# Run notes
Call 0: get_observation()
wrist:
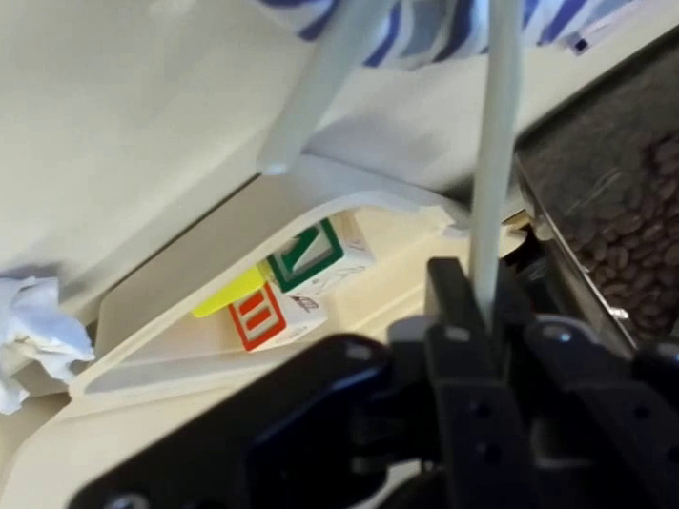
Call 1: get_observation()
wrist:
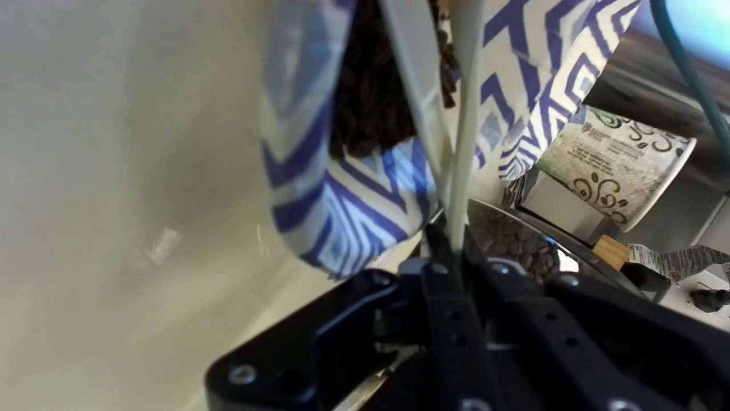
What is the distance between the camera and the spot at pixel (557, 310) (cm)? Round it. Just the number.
10
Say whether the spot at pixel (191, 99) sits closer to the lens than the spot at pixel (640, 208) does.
Yes
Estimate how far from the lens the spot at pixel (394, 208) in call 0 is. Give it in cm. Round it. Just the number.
24
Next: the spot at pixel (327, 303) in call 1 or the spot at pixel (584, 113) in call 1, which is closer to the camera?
spot at pixel (327, 303) in call 1
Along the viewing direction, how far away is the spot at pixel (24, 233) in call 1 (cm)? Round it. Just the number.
8
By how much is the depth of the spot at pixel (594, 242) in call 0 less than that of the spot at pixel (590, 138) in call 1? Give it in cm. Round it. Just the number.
5
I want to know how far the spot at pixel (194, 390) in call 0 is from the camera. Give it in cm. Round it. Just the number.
33
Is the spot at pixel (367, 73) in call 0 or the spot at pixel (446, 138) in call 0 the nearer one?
spot at pixel (367, 73) in call 0
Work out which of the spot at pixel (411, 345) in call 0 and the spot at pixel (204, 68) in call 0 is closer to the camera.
spot at pixel (411, 345) in call 0
